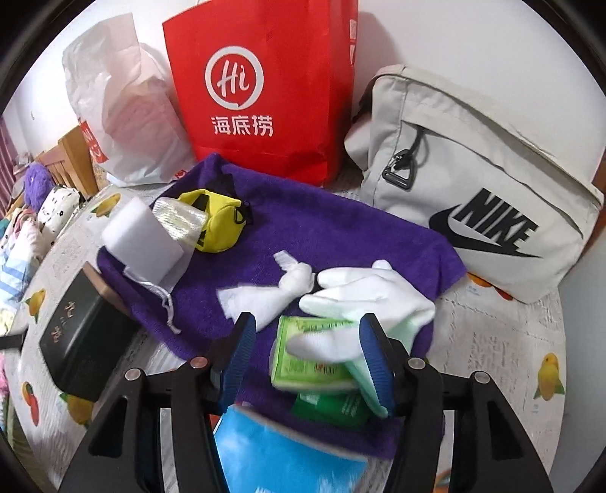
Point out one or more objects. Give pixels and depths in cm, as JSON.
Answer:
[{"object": "purple towel", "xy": [341, 228], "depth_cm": 25.1}, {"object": "knotted white cloth", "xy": [265, 294], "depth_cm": 19.3}, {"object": "grey Nike bag", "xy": [474, 182], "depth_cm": 16.4}, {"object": "white sponge", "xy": [140, 239], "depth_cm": 15.8}, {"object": "white glove", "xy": [371, 288], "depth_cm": 16.7}, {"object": "yellow pouch", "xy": [220, 224], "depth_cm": 22.6}]

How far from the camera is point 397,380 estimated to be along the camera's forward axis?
6.8 cm

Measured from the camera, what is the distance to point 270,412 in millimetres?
123

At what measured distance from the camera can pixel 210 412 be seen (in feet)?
0.201

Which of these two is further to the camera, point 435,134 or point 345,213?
point 345,213

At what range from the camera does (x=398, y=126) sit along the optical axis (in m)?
0.194

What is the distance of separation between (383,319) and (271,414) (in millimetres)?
94

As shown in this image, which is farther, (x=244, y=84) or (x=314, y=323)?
(x=244, y=84)

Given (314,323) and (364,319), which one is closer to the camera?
(364,319)

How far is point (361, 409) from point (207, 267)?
195 millimetres

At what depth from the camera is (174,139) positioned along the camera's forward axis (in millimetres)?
299

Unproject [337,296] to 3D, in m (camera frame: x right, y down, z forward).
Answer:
(0.023, 0.029, 0.175)

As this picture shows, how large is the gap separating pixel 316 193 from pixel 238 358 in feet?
0.667

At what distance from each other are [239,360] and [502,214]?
23.9 centimetres

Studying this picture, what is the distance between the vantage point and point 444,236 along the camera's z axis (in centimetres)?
20.5

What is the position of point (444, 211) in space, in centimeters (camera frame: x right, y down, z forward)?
(13.0, -4.4, 19.1)

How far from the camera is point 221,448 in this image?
0.091 metres

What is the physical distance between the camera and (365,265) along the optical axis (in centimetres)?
22.8
